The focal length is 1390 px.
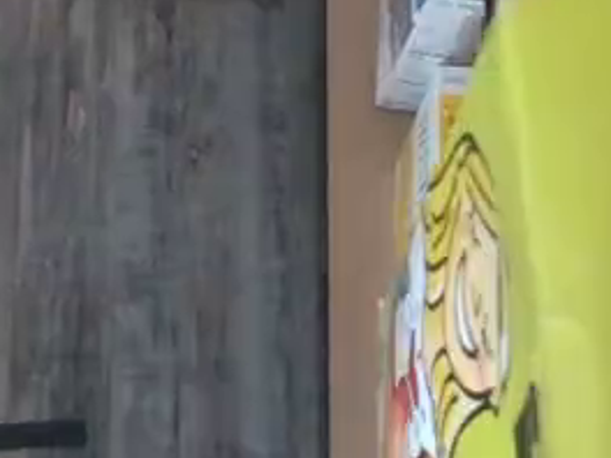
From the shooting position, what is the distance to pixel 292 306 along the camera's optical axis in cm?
108.0

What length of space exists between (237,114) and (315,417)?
0.824 ft

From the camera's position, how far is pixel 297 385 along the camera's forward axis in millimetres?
1062

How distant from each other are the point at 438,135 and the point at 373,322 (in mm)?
216

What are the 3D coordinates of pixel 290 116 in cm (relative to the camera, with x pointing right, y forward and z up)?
(-1.2, 112.5, 9.1)

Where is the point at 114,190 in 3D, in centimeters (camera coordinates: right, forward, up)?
(-14.9, 109.5, 3.0)

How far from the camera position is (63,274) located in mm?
1072

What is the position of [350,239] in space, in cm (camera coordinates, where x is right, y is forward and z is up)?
(3.3, 102.1, -0.8)

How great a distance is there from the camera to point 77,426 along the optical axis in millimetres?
1039

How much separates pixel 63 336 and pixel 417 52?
1.142ft

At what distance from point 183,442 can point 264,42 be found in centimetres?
33.1

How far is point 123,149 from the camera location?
1105mm

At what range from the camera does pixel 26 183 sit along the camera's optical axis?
1.092 metres

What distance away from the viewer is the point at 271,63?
1.136 metres

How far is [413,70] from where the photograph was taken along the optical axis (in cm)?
96.5

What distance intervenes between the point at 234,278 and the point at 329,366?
128 millimetres

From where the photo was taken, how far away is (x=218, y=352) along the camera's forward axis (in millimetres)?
1065
